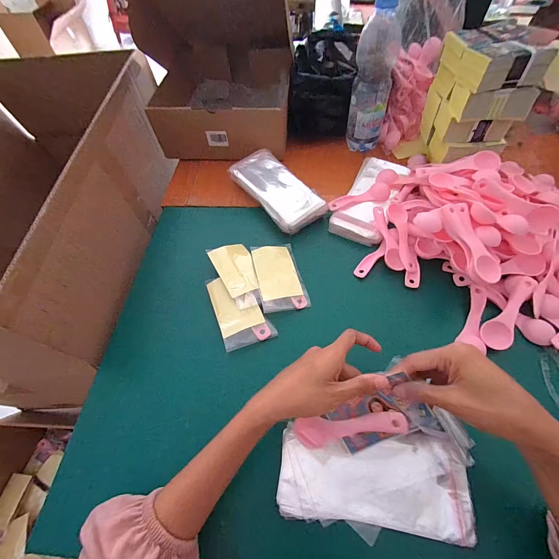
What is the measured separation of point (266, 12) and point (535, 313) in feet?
2.509

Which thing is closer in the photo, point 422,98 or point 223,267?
point 223,267

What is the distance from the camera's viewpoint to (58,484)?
12.12 inches

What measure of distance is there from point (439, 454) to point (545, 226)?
0.326 meters

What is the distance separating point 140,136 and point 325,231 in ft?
1.298

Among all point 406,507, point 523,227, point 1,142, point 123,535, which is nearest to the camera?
point 123,535

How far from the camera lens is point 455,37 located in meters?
0.427

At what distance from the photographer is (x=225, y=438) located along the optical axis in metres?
0.250

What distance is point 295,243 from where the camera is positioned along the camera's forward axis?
0.466 m

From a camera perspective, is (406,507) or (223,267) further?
(223,267)

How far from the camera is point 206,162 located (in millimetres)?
590

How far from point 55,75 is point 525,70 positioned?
0.978 m

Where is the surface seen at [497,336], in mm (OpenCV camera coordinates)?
(276, 71, 355)

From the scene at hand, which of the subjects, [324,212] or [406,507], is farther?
[324,212]

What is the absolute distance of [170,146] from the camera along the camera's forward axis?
0.581 m

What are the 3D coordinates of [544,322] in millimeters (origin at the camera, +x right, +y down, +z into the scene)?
(347, 56, 368)

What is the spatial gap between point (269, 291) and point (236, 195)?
0.231 metres

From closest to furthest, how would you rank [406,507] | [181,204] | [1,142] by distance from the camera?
[406,507] → [181,204] → [1,142]

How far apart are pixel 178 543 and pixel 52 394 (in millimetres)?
710

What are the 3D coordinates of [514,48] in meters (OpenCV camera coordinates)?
(0.308, -0.302, 0.367)

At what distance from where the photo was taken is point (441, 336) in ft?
1.265

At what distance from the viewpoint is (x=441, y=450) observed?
29.5 cm

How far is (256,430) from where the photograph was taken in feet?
0.829
